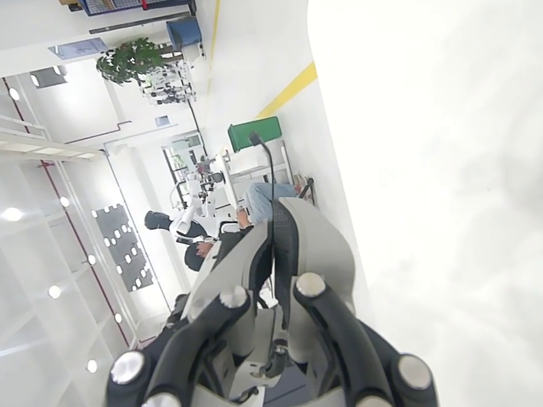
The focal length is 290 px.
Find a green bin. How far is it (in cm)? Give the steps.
Position in the image: (267, 127)
Edges: (229, 139), (279, 126)
Size in the image = sqrt((279 - 229)^2 + (139 - 126)^2) = 52 px
Physical size: about 47.6 cm
Depth = focal length * physical size / size in the image = 290 * 47.6 / 52 = 265.5 cm
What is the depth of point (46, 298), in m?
5.755
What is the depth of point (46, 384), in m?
5.337
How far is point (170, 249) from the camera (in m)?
7.116
